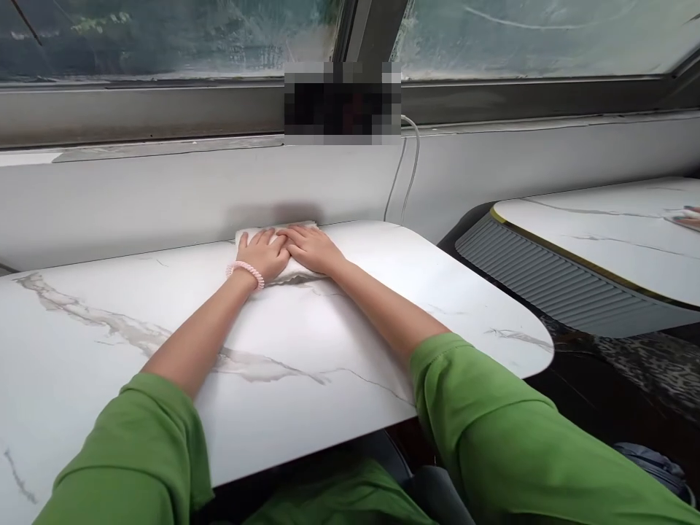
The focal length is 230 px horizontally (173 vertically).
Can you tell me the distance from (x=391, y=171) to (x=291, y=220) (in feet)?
0.719

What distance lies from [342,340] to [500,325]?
22.3cm

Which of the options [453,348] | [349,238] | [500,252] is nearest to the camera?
[453,348]

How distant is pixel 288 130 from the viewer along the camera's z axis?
1.252 feet

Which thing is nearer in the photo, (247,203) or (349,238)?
(247,203)

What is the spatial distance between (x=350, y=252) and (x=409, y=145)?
25.7 cm

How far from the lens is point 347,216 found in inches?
21.83

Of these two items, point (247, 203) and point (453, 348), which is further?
point (247, 203)

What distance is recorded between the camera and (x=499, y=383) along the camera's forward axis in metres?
0.216

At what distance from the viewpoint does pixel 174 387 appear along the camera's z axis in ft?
0.514

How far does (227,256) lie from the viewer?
385mm

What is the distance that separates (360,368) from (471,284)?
27.0 cm

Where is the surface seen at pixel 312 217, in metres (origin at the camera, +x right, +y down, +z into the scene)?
(-0.079, -0.126, 0.492)

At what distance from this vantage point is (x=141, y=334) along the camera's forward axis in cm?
22.9

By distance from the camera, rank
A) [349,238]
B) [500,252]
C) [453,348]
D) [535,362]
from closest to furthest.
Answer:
[453,348], [535,362], [349,238], [500,252]

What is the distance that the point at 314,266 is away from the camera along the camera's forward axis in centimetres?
34.8

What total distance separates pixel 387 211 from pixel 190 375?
559 mm

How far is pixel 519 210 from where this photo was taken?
2.436ft

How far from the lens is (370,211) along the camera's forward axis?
1.903 ft

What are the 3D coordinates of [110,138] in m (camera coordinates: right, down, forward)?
(-0.360, -0.261, 0.273)

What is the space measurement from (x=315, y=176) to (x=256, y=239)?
6.99 inches

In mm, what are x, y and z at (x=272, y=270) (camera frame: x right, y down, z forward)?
(-111, 15, 328)

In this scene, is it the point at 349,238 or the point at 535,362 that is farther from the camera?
the point at 349,238
